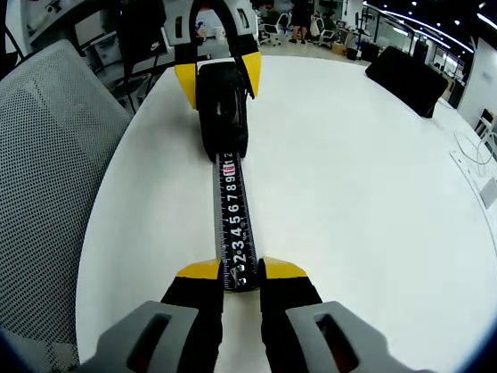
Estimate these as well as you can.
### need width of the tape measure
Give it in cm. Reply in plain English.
That'd be about 2.3 cm.

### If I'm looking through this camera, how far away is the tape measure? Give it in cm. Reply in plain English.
Its depth is about 11.7 cm.

